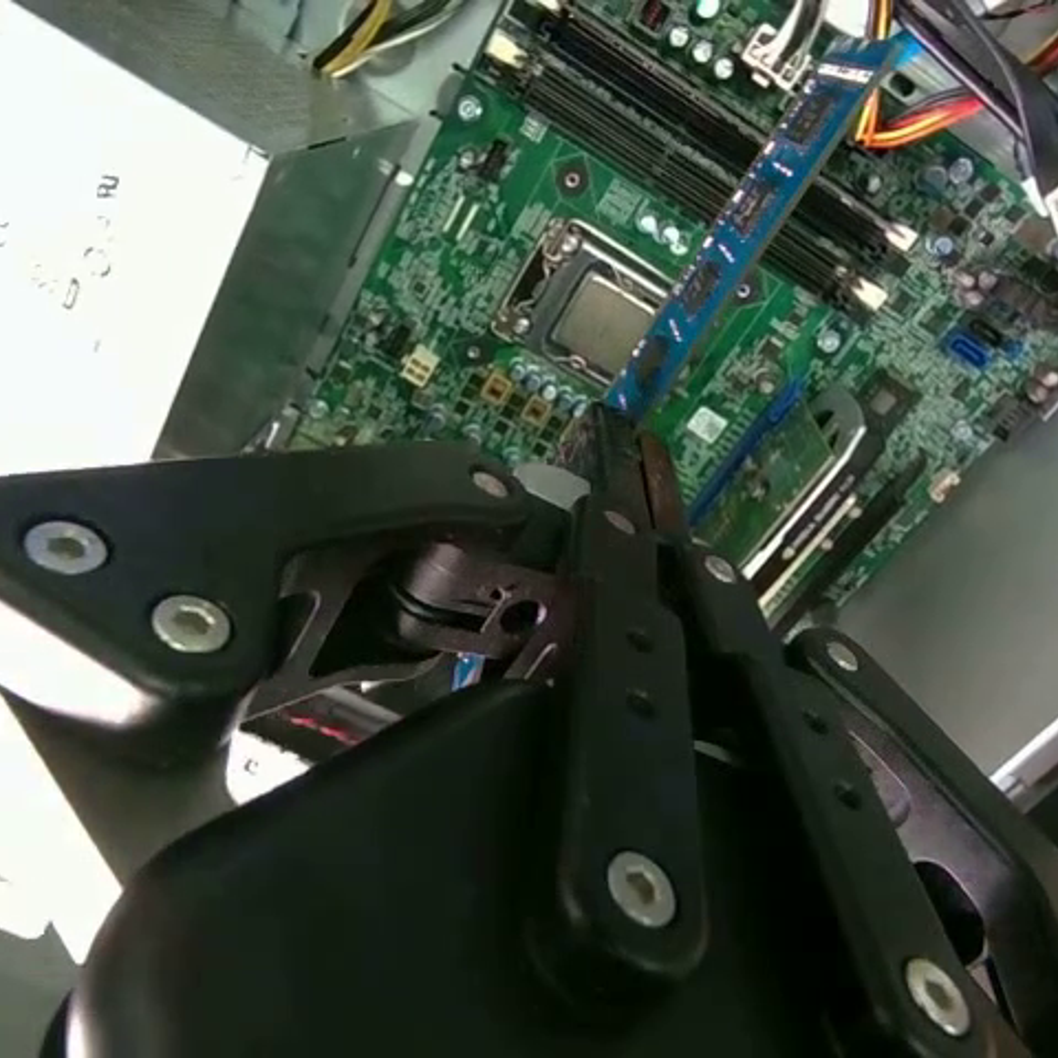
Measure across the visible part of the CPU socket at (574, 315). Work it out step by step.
Actual span ≈ 4.9 cm
Edge pixels: (549, 357), (616, 246)
Span in the image = √((616 - 549)² + (357 - 246)²) = 130 px
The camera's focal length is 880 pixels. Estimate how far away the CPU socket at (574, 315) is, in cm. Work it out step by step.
Distance from the camera = focal length × actual span / span in the image = 880 × 4.9 / 130 = 33.2 cm
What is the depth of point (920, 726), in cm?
11.6
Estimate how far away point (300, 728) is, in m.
0.247
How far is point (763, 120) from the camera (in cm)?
29.9
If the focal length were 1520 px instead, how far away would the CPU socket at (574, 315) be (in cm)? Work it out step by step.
Distance from the camera = focal length × actual span / span in the image = 1520 × 4.9 / 130 = 57.3 cm
